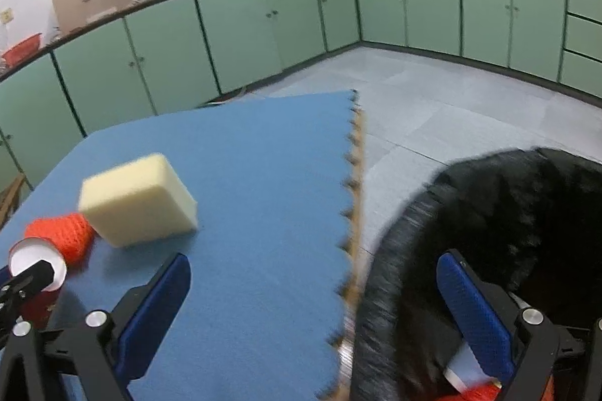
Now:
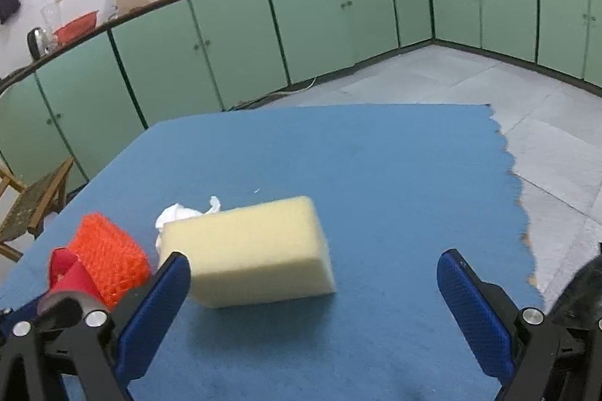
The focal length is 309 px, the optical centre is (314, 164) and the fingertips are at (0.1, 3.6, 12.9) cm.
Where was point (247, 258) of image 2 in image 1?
[119, 191]
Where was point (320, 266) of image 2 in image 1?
[169, 196]
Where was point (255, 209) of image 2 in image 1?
[131, 165]
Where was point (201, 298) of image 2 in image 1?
[107, 237]
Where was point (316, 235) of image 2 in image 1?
[165, 174]
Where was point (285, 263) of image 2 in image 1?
[143, 191]
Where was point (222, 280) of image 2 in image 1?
[108, 211]
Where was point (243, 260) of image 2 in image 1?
[117, 192]
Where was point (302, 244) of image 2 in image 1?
[154, 178]
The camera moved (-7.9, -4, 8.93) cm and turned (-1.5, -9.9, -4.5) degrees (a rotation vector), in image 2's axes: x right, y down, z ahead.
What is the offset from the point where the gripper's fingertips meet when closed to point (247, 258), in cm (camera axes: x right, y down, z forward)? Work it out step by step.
Match in image 1: (119, 191)
Lens distortion: large, but it has little effect on this depth
With the camera's turn undone = (119, 191) rotated by (1.5, 9.9, 4.5) degrees = (186, 169)
Disparity in y = 169 - 258 = -89 px
Pixels from centre = 169 - 164 = 5 px
Depth = (focal length × move down - pixels from centre × move ahead) / disparity = (309 × (-4) - 5 × 8.93) / (-89) = (-1236 - 44.65) / (-89) = -1280.65 / (-89) = 14.4 cm
Right of the camera ≈ -3.3 cm
Down from the camera ≈ 4.6 cm
Offset = (right, down, depth) - fingertips = (-3.3, 4.6, 14.4) - (0.1, 3.6, 12.9) = (-3.4, 1.0, 1.5) cm
Between the fingers? maybe
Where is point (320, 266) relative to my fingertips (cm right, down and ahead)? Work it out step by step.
Match in image 1: (169, 196)
Lens distortion: too large to triangulate
Estimated depth ≈ 14.6 cm
Right of the camera ≈ 0.3 cm
Down from the camera ≈ 5.0 cm
Offset = (right, down, depth) - fingertips = (0.3, 5.0, 14.6) - (0.1, 3.6, 12.9) = (0.2, 1.4, 1.7) cm
Between the fingers? maybe
